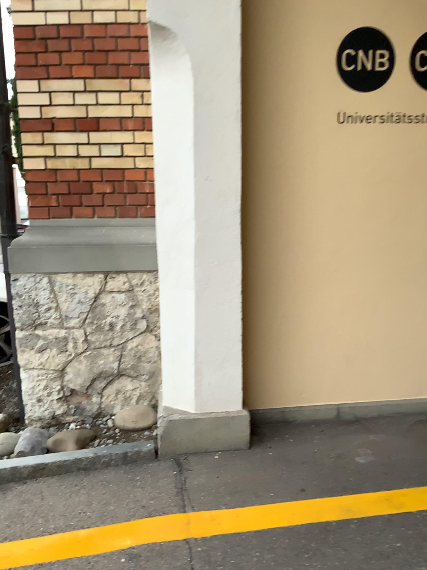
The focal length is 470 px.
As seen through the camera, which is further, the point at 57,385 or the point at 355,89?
the point at 57,385

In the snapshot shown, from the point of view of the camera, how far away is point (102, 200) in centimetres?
280

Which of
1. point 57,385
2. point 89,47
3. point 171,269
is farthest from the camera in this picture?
point 57,385

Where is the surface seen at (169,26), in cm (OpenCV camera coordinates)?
(-20, -117, 220)

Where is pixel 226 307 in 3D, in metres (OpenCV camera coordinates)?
(0.07, 0.15, 2.45)

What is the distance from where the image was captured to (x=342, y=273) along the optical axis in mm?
2754

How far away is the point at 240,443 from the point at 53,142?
200 centimetres

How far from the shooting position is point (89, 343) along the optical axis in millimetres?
2861

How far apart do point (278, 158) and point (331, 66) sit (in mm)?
547

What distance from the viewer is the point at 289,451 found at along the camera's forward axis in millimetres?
2547

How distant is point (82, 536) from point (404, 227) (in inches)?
90.0

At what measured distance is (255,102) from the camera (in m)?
2.52

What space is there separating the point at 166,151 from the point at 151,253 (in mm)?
668

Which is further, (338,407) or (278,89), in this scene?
(338,407)

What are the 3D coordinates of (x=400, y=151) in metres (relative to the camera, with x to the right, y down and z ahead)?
(1.05, -0.71, 2.64)

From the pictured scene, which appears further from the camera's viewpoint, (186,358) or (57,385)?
(57,385)

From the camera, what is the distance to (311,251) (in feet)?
8.90

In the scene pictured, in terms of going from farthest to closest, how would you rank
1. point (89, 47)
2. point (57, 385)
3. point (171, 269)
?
point (57, 385), point (89, 47), point (171, 269)

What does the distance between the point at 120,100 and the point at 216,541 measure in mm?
2291

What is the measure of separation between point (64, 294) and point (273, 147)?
147 centimetres

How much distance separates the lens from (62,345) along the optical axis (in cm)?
285

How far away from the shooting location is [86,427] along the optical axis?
279cm

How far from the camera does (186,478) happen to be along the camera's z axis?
7.63ft
